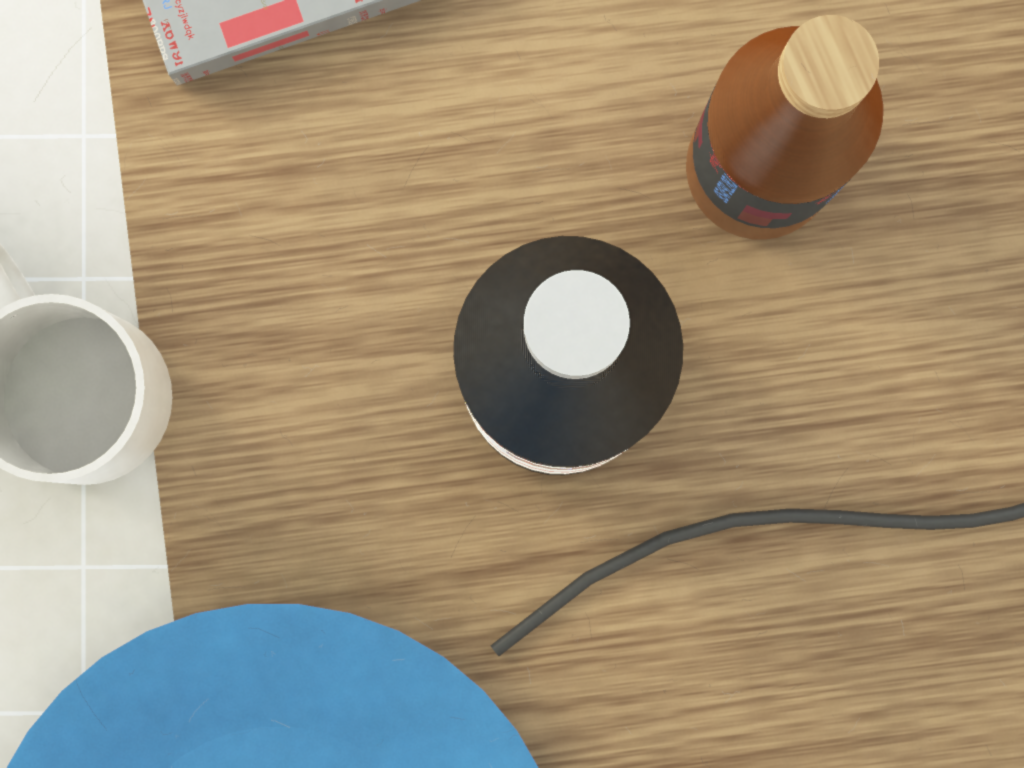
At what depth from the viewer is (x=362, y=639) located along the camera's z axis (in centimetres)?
98.3

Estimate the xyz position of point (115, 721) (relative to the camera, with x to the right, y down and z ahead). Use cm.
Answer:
(-15.7, 13.3, 98.8)

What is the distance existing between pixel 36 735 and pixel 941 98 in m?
0.442

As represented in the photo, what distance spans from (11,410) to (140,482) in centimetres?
5.9

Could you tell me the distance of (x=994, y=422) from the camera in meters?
1.009

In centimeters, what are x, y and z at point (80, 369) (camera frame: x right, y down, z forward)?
(-17.4, -0.6, 100.6)

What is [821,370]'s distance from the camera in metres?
1.010

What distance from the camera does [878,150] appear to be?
101.5 cm

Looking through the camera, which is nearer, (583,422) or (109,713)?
(583,422)

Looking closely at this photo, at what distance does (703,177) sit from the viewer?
37.62 inches

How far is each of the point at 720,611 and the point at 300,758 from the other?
178mm

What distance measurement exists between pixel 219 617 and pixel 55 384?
0.385 ft

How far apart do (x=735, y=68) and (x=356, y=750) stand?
31.9cm

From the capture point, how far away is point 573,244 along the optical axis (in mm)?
817

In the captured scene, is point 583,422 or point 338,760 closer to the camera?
point 583,422

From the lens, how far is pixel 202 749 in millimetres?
998

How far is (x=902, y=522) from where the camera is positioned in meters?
1.001

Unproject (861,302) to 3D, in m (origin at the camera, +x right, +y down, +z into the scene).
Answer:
(0.141, -0.033, 1.011)

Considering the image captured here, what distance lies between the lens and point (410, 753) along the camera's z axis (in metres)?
0.994

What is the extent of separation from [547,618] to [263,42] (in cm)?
25.6

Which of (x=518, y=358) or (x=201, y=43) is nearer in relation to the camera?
(x=518, y=358)
